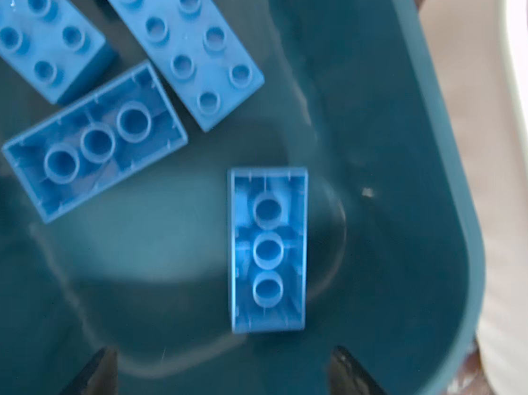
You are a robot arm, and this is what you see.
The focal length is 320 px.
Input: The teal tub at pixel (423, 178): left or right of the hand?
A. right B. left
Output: A
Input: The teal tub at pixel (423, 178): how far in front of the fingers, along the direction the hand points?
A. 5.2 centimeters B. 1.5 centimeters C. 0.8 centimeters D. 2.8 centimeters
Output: D
